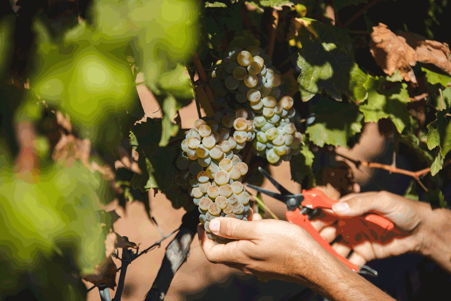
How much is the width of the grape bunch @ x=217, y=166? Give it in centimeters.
About 7.8 centimetres across.
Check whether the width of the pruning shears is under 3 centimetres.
no
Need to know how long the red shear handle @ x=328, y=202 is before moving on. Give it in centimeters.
About 12.6 centimetres.
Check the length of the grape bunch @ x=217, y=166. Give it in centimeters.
Probably 14.0 centimetres.
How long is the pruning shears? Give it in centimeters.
Best guess, 20.4 centimetres.
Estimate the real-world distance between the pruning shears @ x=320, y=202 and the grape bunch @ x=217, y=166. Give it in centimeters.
My estimate is 15.5 centimetres.
